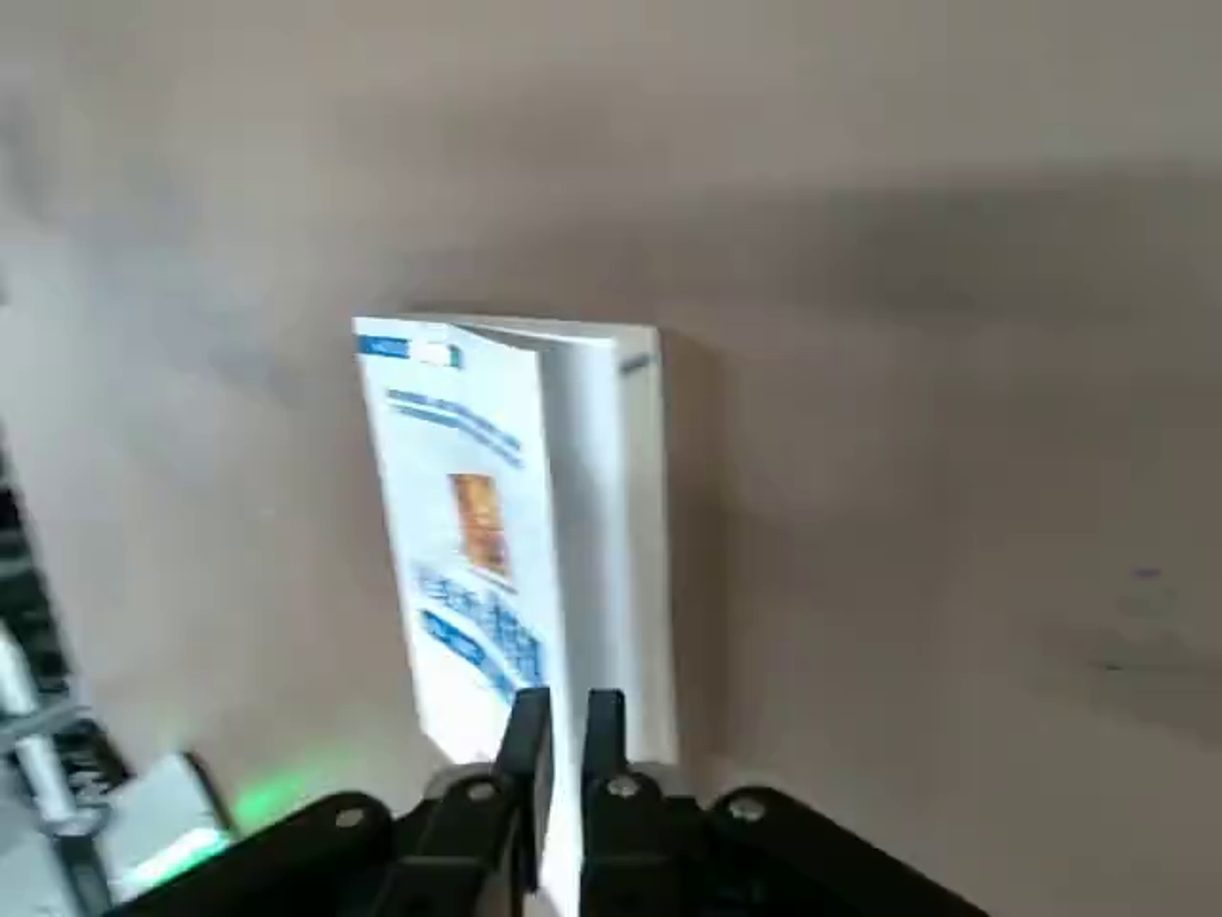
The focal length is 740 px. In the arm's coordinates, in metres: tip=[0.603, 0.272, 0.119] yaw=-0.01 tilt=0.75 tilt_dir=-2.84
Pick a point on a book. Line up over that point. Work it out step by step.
Book: at (506, 518)
Where the gripper would land: (830, 540)
Error right in the image ≈ -0.113 m
Error up in the image ≈ -0.010 m (measured parallel to the ground, though from here the point appears above the landing spot)
Image right, in the arm's axes = (cos(yaw), sin(yaw)) = (cos(-0.01), sin(-0.01)) = (1.000, -0.010)
Image up, in the arm's axes = (-sin(yaw), cos(yaw)) = (0.010, 1.000)
Move = error right × image right + error up × image up = -0.113 × (1.000, -0.010) + (-0.010) × (0.010, 1.000) = (-0.113, -0.009) m
Goal = tip + move = (0.603, 0.272) + (-0.113, -0.009) = (0.490, 0.263) m
Length of the move = √((-0.113)² + (-0.009)²) = 0.113 m
Lined up to begin with (within 0.02 m)? 0.113 ≥ 0.02, so no
